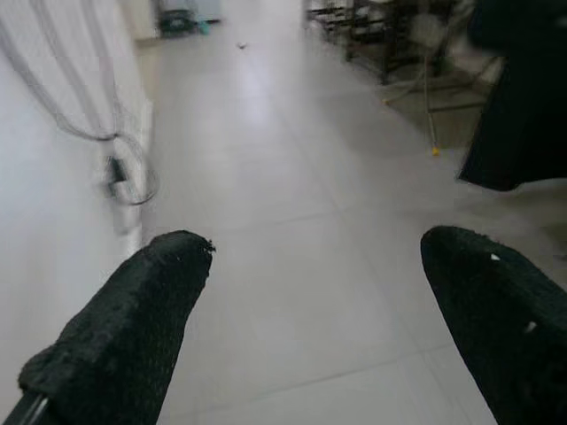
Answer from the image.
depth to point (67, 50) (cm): 80.5
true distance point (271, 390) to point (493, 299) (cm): 84.6
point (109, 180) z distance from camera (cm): 95.4
